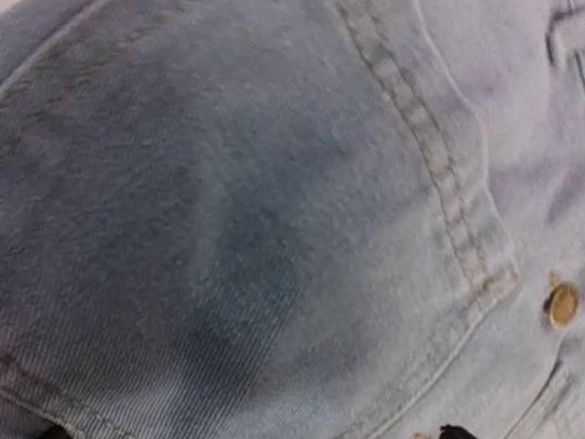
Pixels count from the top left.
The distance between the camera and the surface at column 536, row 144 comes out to 13.1 cm.
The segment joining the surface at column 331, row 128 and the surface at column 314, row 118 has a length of 0.5 cm.
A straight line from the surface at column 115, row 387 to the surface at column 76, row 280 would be 2.8 cm long.
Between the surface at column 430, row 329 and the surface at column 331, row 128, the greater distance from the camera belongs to the surface at column 430, row 329.
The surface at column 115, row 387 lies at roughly 9.0 cm from the camera.
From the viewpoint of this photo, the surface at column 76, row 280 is 8.4 cm away.
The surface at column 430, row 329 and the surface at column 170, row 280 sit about 8.0 cm from each other.
